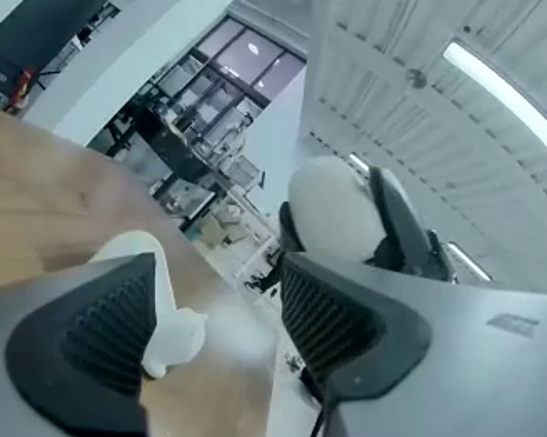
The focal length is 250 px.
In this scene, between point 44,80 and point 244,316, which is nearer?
point 244,316

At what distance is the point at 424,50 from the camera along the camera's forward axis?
1.85m

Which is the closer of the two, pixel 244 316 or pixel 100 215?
pixel 100 215

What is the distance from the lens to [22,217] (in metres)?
0.20

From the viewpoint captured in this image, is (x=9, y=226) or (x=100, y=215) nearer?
(x=9, y=226)

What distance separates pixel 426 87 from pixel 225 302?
2.76m

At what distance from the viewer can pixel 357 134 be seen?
4101 millimetres

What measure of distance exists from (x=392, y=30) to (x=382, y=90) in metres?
0.94

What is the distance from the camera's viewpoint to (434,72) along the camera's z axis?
78.67 inches

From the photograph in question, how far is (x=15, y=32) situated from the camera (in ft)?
1.62

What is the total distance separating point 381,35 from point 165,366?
2834 mm

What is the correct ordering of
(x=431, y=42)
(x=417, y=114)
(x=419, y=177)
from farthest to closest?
(x=419, y=177) → (x=417, y=114) → (x=431, y=42)

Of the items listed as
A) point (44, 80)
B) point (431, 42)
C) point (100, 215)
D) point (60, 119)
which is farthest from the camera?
point (431, 42)

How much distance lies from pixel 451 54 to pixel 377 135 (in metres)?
2.41

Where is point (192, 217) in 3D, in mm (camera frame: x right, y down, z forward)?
(-710, 13, 2207)

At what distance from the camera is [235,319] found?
51.4 cm

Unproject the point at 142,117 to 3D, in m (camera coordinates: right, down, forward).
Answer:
(-0.765, -0.563, 1.257)

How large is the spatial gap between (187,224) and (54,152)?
6.366 feet

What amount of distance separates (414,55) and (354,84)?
1127 mm

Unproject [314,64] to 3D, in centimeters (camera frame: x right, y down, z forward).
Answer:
(59.4, -189.5, 280.4)

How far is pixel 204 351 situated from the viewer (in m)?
0.35

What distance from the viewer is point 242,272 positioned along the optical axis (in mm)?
3397

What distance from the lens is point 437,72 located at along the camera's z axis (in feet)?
6.47
